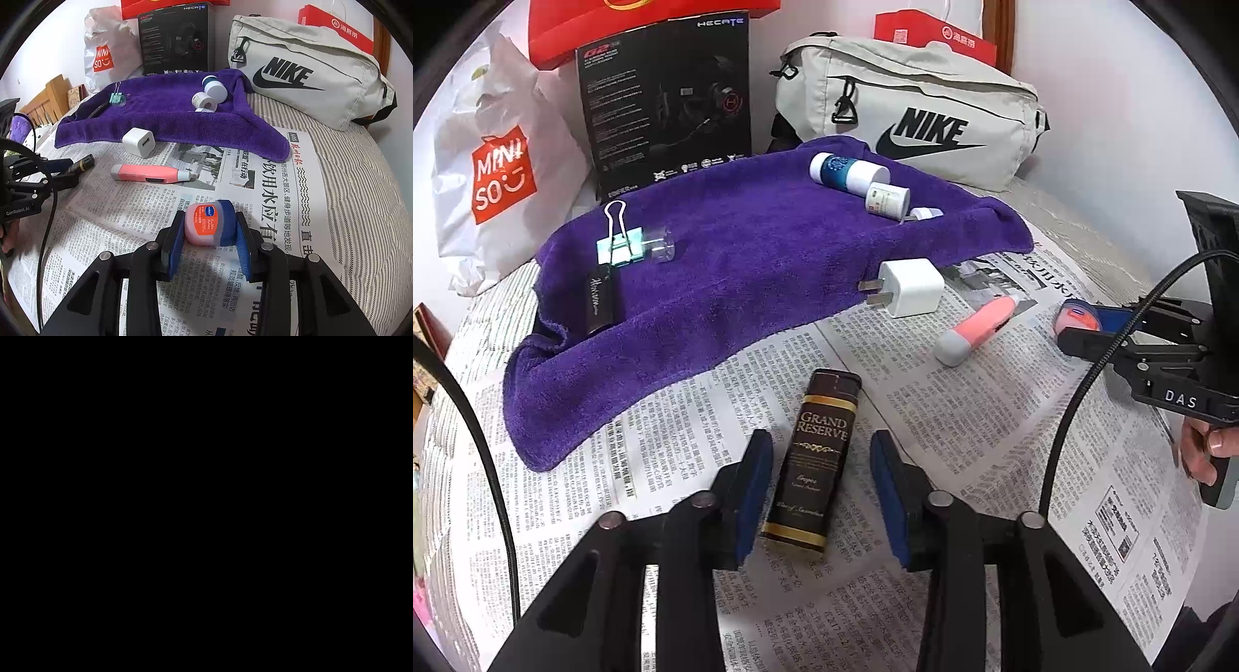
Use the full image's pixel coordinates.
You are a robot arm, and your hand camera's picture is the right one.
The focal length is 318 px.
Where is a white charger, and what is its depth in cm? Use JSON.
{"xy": [912, 287], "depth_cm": 15.9}
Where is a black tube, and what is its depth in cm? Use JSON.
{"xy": [598, 297], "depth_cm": 16.5}
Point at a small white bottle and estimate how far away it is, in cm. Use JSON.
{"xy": [886, 199], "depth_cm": 23.0}
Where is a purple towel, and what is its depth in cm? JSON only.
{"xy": [744, 259], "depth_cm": 20.3}
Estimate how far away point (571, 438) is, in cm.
11.5
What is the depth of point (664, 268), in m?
0.199
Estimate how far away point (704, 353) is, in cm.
14.3
